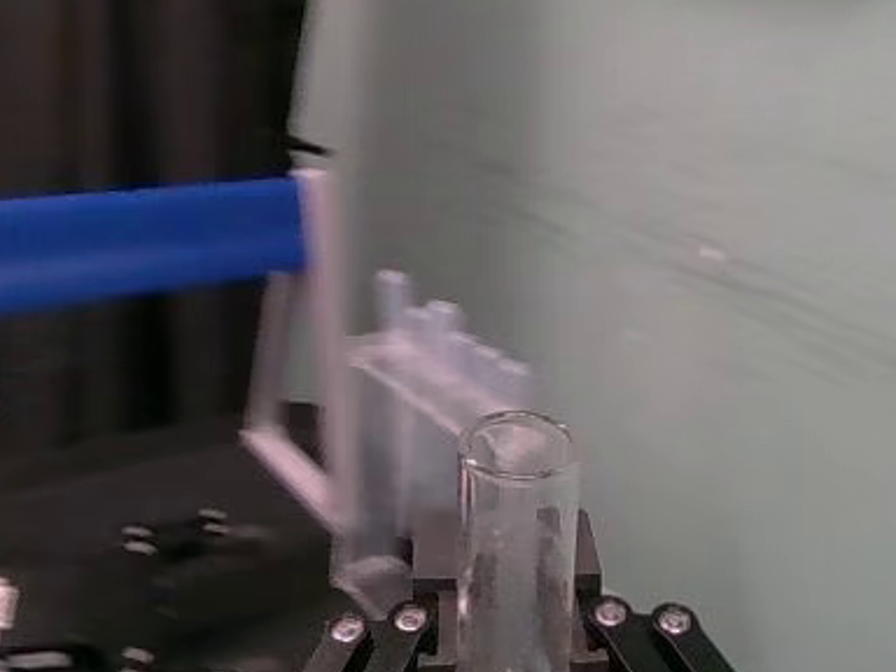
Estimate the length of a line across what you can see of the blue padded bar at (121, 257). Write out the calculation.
Real size: about 7.3 cm
Edge pixels: (115, 193), (126, 295)
Apparent size = sqrt((126 - 115)^2 + (295 - 193)^2) = 103 px
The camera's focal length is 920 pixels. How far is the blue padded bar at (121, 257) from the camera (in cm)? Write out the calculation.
Distance from the camera = focal length * real size / apparent size = 920 * 7.3 / 103 = 65.2 cm
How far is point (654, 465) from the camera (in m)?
0.921
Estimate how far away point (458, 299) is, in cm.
116.6
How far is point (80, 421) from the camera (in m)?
1.147
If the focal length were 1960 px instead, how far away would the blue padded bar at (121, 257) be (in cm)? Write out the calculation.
Distance from the camera = focal length * real size / apparent size = 1960 * 7.3 / 103 = 138.9 cm
